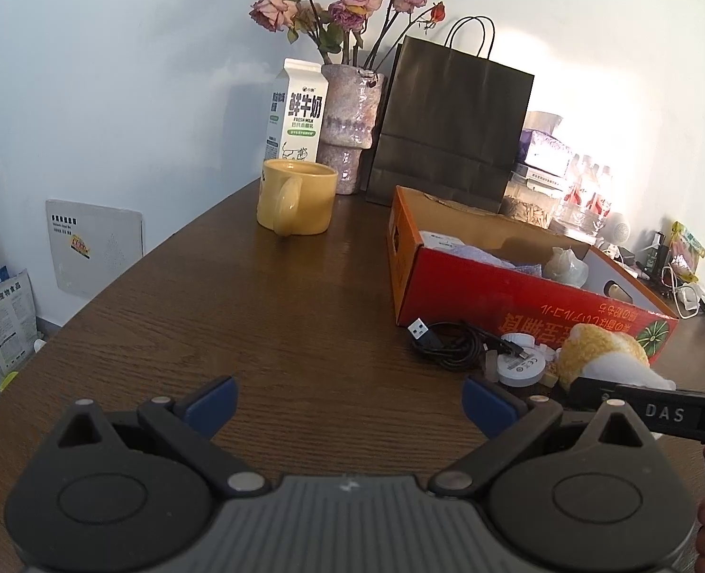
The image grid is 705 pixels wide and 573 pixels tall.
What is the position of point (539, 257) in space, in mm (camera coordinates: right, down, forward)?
(283, -44, 482)

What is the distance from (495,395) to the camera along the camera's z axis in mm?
109

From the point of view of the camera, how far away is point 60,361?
0.548 ft

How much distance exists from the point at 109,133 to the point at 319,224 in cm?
72.2

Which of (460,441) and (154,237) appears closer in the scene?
(460,441)

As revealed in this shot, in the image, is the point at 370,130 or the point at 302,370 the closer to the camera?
the point at 302,370

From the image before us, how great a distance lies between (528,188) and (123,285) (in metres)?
0.658

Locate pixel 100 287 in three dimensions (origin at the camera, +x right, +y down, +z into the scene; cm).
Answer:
(-77.9, 0.2, 89.3)

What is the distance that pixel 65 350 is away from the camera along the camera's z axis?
17.6 centimetres

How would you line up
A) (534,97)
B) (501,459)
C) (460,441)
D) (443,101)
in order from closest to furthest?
(501,459)
(460,441)
(443,101)
(534,97)

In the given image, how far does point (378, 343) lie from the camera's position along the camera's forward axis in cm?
26.2

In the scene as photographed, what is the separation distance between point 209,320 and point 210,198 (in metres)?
0.622

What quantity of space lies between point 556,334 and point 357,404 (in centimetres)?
19.8

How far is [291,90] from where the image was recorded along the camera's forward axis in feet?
1.633

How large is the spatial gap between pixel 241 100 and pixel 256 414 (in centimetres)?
70.8

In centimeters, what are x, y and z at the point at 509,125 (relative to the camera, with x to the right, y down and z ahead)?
(28.7, -29.5, 55.4)

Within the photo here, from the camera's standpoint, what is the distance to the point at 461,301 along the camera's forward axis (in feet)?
0.881

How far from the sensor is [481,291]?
263mm

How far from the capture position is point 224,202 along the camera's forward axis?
483 mm

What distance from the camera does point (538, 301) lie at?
0.863 feet

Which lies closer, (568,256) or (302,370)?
(302,370)

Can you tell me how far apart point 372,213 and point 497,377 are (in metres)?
0.392

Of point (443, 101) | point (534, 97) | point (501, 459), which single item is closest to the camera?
point (501, 459)
